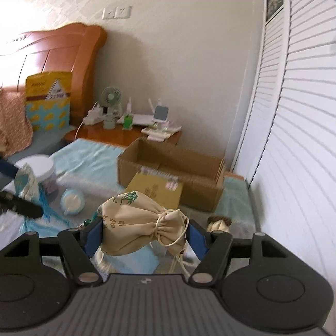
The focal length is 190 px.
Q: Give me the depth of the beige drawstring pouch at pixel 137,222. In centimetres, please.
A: 12.2 centimetres
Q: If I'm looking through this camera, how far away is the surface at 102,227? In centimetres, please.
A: 11.2 centimetres
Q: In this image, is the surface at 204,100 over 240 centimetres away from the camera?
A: no
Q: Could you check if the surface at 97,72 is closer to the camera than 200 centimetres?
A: yes
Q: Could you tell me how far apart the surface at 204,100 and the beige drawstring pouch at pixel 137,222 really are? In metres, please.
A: 0.973 metres
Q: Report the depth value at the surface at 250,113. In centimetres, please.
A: 88.0 centimetres
